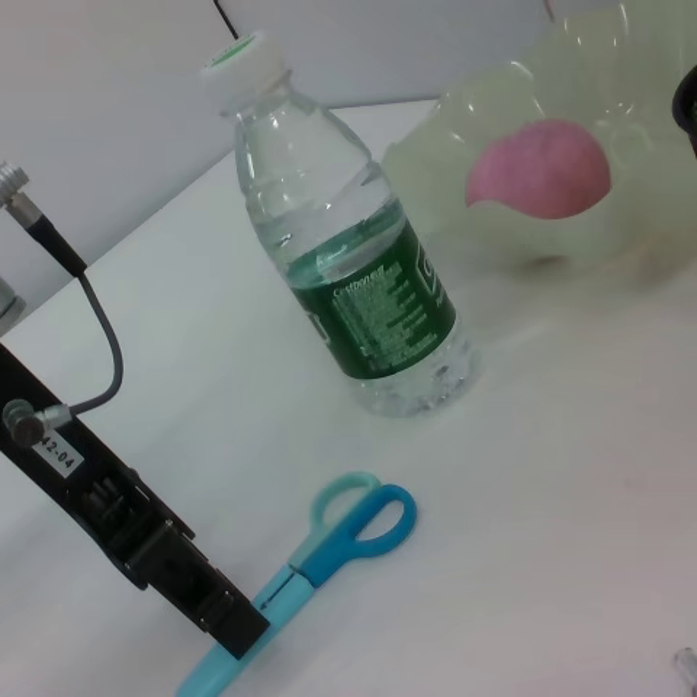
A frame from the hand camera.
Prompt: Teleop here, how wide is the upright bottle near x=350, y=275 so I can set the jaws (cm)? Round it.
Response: Roughly 6 cm

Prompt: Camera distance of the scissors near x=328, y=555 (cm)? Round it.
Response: Roughly 35 cm

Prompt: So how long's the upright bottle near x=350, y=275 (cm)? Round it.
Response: Roughly 18 cm

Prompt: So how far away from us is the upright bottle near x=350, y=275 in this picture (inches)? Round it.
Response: Roughly 14 in

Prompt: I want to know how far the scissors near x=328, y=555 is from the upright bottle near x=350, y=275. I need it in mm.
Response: Roughly 115 mm

